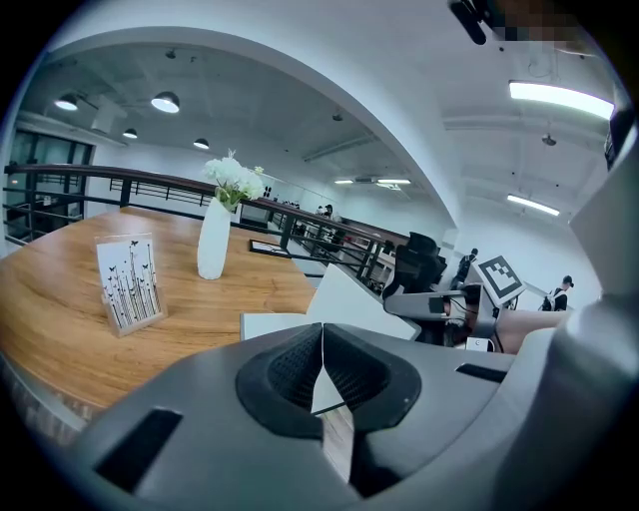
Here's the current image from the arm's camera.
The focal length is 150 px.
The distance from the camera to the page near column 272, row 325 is 0.9 feet.
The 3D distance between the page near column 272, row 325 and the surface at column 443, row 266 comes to 17.0 feet.
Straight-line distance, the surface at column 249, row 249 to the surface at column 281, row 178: 18.0 feet.
